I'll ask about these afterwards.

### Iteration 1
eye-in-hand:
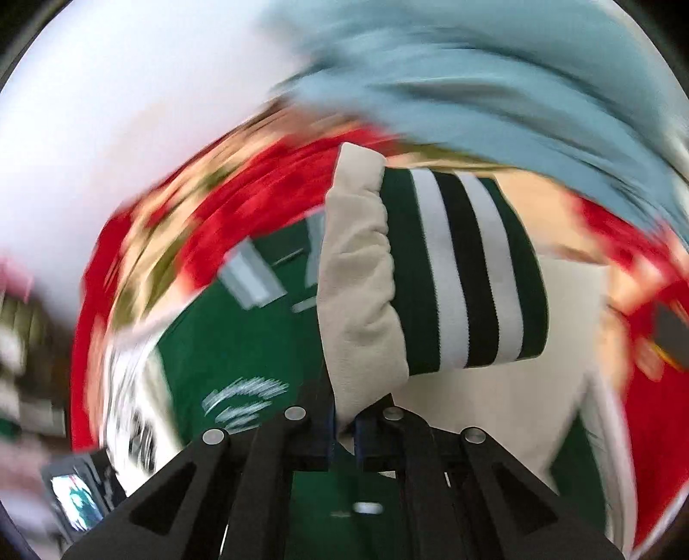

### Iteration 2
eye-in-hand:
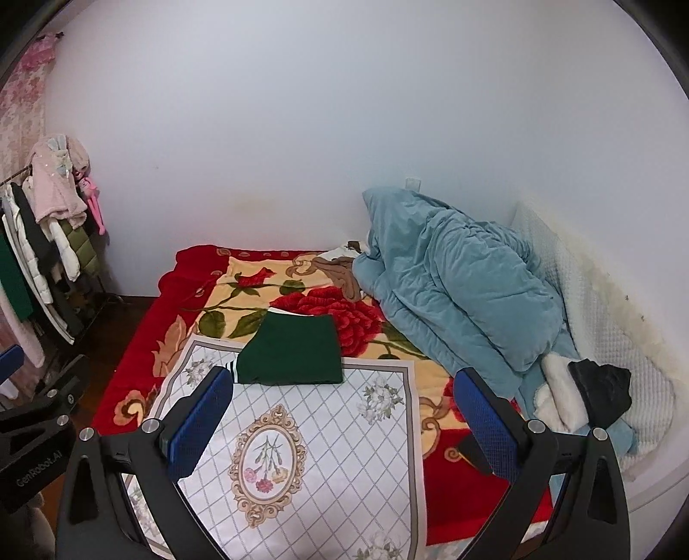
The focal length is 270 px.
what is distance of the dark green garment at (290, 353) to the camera 91.1cm
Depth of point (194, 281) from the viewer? 121.0cm
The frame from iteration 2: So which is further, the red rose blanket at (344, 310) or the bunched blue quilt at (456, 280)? the red rose blanket
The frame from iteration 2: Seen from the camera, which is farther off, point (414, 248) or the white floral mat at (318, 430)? point (414, 248)
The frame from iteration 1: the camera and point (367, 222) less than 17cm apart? yes
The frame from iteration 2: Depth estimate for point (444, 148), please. 100.3cm
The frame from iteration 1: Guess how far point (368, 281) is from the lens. 8.4cm
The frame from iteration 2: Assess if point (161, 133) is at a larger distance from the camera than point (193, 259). no
